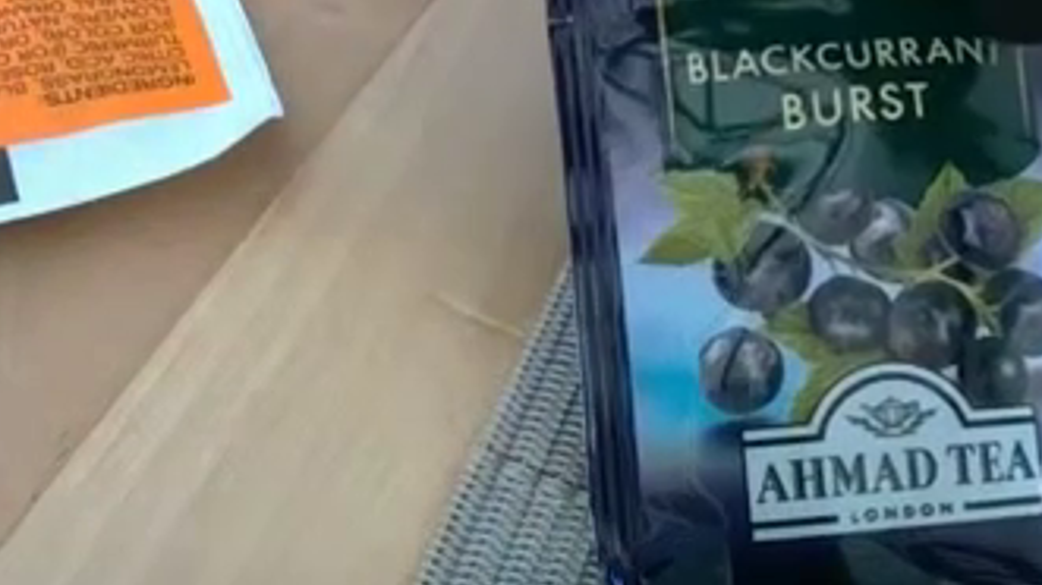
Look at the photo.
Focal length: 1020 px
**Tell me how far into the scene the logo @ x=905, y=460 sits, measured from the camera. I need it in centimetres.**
Looks like 10.8 centimetres.

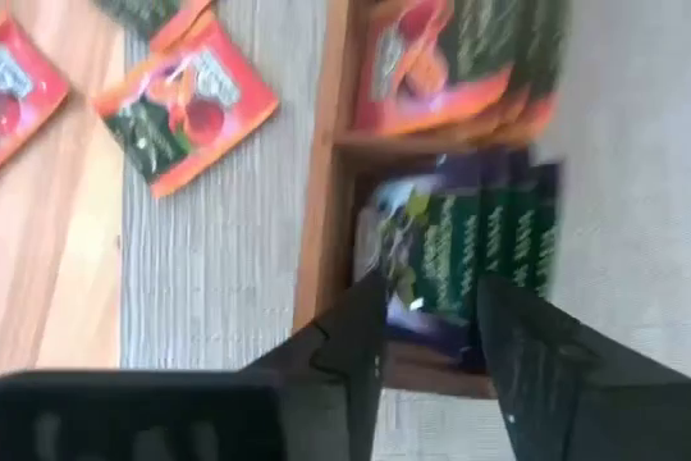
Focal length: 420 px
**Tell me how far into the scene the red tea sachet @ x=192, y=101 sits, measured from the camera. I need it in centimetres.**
Looks like 19.9 centimetres.

